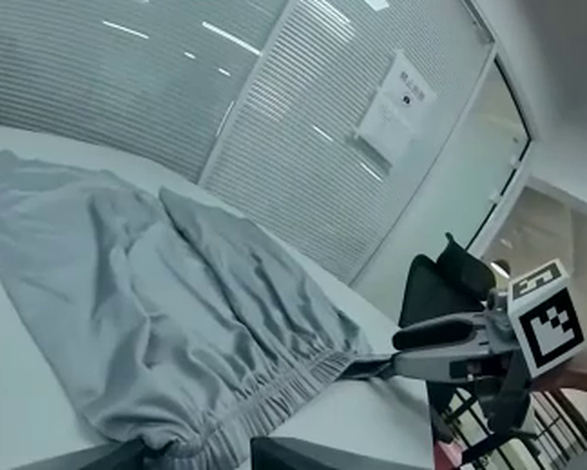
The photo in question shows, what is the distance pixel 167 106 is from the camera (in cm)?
94.1

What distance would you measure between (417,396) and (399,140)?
138.8cm

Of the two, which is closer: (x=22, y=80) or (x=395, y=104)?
(x=22, y=80)

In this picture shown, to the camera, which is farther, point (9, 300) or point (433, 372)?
point (433, 372)

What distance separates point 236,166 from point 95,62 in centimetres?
66.2

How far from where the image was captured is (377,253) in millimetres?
1749

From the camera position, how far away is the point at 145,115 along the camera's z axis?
0.91 m

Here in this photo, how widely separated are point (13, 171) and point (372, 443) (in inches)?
19.20

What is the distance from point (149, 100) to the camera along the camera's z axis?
0.90 meters

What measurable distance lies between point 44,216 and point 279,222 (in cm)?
118.3

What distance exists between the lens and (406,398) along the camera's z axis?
306 mm

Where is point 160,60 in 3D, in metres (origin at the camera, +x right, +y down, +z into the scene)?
(-0.414, -0.651, 0.872)

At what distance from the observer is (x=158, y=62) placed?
34.33 inches

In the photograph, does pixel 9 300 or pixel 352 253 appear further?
pixel 352 253

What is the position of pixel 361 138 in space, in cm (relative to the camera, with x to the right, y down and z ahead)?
(32.8, -45.3, 138.0)

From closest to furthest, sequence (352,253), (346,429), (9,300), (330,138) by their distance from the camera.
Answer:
(9,300) → (346,429) → (330,138) → (352,253)

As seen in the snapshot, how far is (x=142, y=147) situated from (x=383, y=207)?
1247mm

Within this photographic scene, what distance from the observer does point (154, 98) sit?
0.91m

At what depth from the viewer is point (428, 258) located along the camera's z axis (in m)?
1.10

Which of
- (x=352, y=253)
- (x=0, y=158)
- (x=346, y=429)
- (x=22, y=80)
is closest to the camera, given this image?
(x=346, y=429)

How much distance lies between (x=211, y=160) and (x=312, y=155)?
46.0cm

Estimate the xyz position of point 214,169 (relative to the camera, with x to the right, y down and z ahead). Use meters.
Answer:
(-0.305, -0.275, 1.111)

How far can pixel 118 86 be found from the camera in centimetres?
83.1
